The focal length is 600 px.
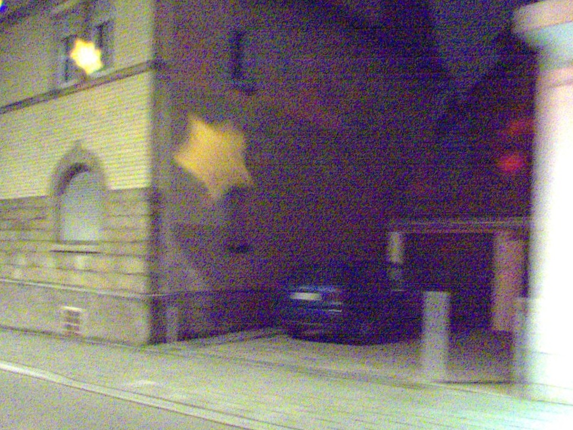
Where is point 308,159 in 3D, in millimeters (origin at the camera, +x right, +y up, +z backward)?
(473, 1166, -13273)

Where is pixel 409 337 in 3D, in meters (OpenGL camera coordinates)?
(2.12, -2.03, -10.20)

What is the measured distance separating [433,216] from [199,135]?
18.6 feet

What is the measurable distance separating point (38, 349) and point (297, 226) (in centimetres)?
585

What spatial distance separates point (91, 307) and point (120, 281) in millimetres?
1002

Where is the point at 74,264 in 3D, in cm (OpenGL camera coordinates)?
(-408, -93, -1148)

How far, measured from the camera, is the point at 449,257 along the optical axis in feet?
43.5

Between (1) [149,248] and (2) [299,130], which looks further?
(2) [299,130]

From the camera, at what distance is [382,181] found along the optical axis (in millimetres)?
15595

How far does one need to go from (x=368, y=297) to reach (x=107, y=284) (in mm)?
4653

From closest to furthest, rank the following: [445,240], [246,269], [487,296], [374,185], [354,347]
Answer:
[354,347], [246,269], [487,296], [445,240], [374,185]

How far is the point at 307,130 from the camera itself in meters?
13.3

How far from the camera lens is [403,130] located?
1637 cm

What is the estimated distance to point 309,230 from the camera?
1333cm

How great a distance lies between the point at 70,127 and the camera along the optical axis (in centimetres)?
1179

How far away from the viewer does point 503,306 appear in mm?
12176

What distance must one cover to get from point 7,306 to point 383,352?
888 centimetres

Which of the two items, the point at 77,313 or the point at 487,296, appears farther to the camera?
the point at 487,296

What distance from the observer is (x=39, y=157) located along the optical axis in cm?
1258

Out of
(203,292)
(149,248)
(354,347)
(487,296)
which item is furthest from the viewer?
(487,296)

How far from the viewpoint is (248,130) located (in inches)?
468

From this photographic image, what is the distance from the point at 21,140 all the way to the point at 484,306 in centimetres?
1053

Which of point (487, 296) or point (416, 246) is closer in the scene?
point (487, 296)
